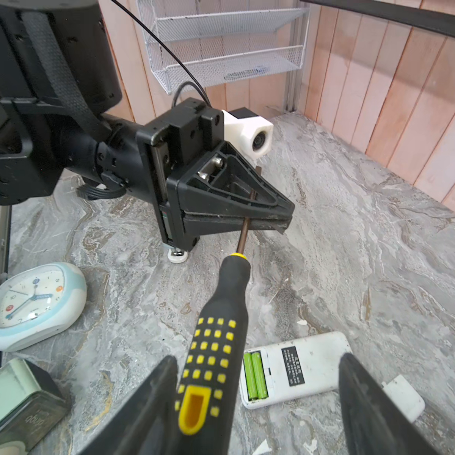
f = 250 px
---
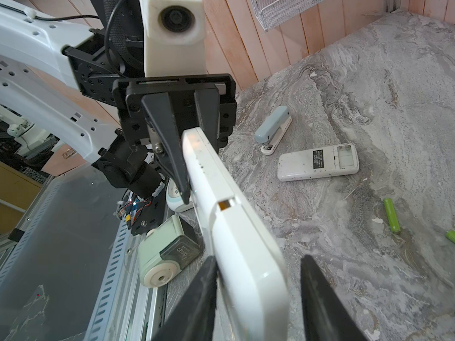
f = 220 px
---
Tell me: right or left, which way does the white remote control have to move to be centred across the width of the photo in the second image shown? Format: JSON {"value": "left"}
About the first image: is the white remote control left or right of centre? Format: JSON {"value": "right"}
